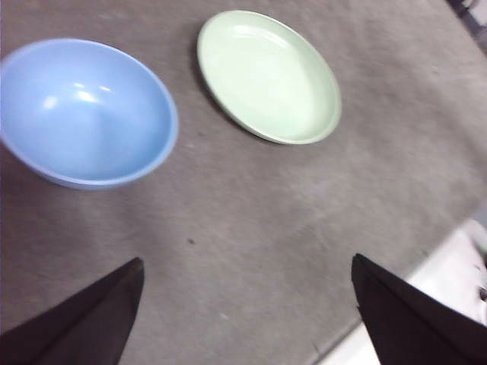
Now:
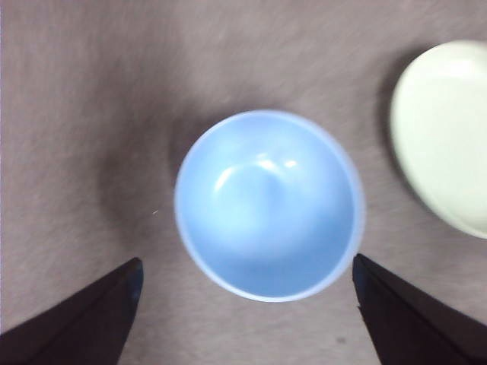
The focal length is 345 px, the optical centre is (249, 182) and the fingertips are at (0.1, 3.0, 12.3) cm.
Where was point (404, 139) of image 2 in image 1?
[211, 76]
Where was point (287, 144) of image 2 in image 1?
[102, 71]
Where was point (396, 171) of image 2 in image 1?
[216, 108]
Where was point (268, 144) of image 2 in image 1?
[83, 73]
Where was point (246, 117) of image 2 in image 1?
[56, 44]
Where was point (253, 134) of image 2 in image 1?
[66, 63]
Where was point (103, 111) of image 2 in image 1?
out of view
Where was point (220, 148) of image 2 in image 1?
[33, 76]
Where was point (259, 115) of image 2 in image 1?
[70, 43]
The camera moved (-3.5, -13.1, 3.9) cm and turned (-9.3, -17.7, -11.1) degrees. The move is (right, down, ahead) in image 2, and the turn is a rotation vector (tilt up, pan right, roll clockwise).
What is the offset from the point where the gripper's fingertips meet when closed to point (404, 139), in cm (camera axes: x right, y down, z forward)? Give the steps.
Match in image 1: (211, 76)
Lens distortion: small
With the camera's turn undone = (211, 76) rotated by (9.3, 17.7, 11.1) degrees = (349, 12)
Disparity in y = 12 − 139 = -127 px
Pixels from centre = 12 − 182 = -170 px
Depth = (focal length × move down − pixels from centre × move ahead) ÷ disparity = (345 × (-13.1) − (-170) × 3.9) ÷ (-127) = (-4519.5 − (-663)) ÷ (-127) = -3856.5 ÷ (-127) = 30.4 cm
Right of the camera = (x − centre x) × depth ÷ focal length = (404 − 249) × 30.4 ÷ 345 = 13.7 cm
Down from the camera = (y − centre y) × depth ÷ focal length = (139 − 182) × 30.4 ÷ 345 = -3.8 cm
Offset = (right, down, depth) − fingertips = (13.7, -3.8, 30.4) − (0.1, 3.0, 12.3) = (13.6, -6.8, 18.1) cm
Between the fingers? no
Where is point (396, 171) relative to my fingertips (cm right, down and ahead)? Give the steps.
Match in image 1: (216, 108)
Lens distortion: small
With the camera's turn undone = (216, 108) rotated by (9.3, 17.7, 11.1) degrees = (347, 49)
Disparity in y = 49 − 171 = -122 px
Pixels from centre = 49 − 182 = -133 px
Depth = (focal length × move down − pixels from centre × move ahead) ÷ disparity = (345 × (-13.1) − (-133) × 3.9) ÷ (-122) = (-4519.5 − (-518.7)) ÷ (-122) = -4000.8 ÷ (-122) = 32.8 cm
Right of the camera = (x − centre x) × depth ÷ focal length = (396 − 249) × 32.8 ÷ 345 = 14.0 cm
Down from the camera = (y − centre y) × depth ÷ focal length = (171 − 182) × 32.8 ÷ 345 = -1.0 cm
Offset = (right, down, depth) − fingertips = (14.0, -1.0, 32.8) − (0.1, 3.0, 12.3) = (13.9, -4.0, 20.5) cm
Between the fingers? no
